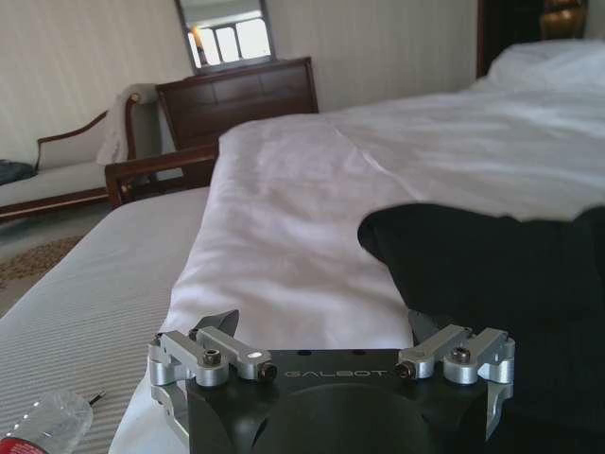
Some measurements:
How far is the surface at (561, 191) from where the picture was taken? Give it in feet.
Answer:
1.5 ft
At what distance from the camera does the surface at (118, 212) appear? Give it in feet.
Answer:
4.3 ft
The surface at (21, 169) is how far from the camera? Give it in feet.
Answer:
9.3 ft
Could you estimate how far the surface at (276, 128) is from the camera? Give it in feet.
Answer:
4.1 ft
